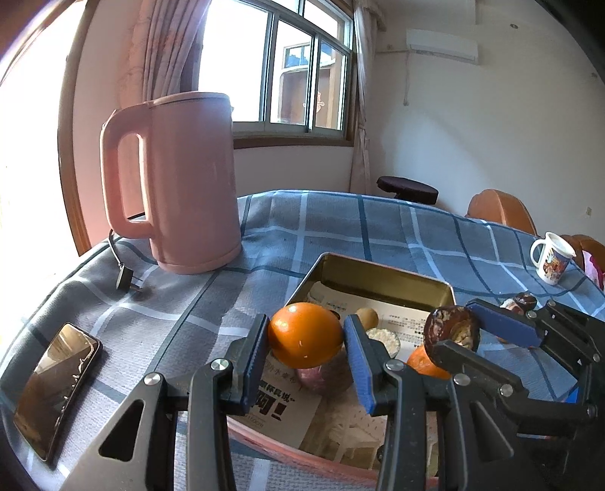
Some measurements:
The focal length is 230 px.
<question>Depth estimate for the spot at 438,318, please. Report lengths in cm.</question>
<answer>11.4cm</answer>
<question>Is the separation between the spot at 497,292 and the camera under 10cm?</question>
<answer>nope</answer>
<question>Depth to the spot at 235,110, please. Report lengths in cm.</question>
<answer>109.9cm</answer>
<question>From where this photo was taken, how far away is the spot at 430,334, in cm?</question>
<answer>11.3cm</answer>
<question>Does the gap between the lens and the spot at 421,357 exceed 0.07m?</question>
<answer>yep</answer>
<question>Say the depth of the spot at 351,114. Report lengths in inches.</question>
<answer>79.5in</answer>
